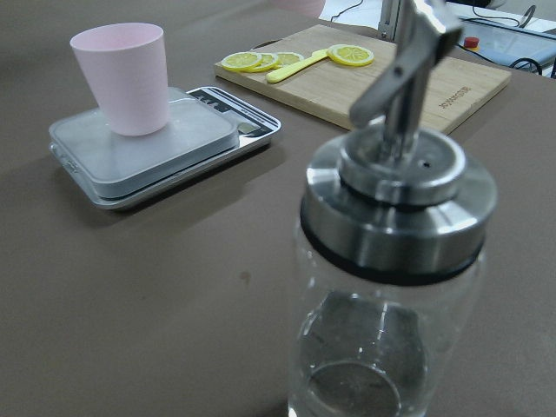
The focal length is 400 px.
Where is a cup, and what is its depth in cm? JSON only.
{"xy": [120, 56], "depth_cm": 31.8}
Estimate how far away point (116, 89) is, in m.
0.337
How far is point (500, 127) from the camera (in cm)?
45.4
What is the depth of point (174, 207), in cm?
35.9
